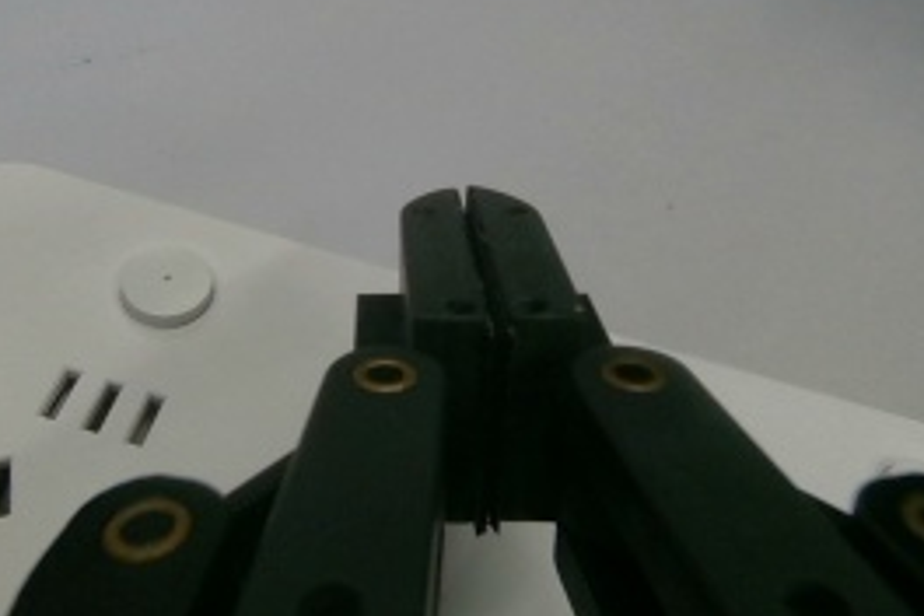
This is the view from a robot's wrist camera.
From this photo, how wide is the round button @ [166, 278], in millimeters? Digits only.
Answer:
14
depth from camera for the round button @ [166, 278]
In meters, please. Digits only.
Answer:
0.120
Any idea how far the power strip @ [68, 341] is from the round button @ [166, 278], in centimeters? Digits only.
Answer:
1.7
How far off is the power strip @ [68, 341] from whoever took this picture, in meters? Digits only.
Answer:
0.111
